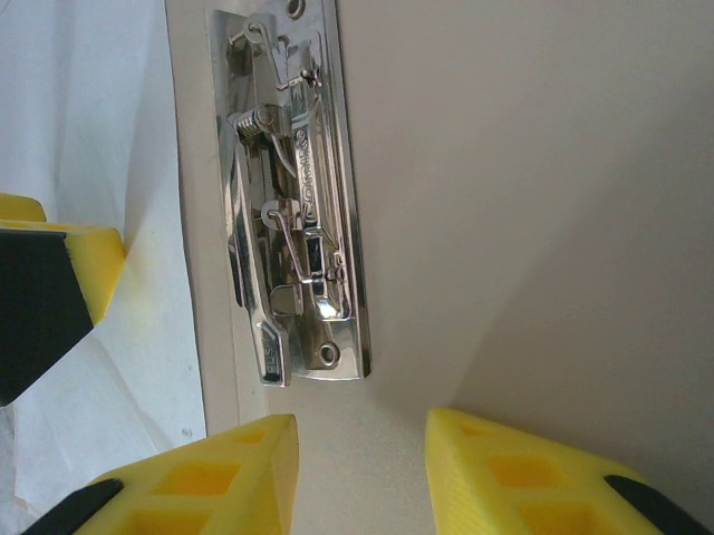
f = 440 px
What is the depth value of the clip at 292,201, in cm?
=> About 10.6 centimetres.
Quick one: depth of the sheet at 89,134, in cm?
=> Estimated at 19.0 centimetres.
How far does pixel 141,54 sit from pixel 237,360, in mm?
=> Close to 119 millimetres.
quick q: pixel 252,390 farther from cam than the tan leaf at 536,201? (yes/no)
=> Yes
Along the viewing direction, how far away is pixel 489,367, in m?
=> 0.084 metres or so.
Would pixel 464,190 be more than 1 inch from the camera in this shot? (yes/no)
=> Yes
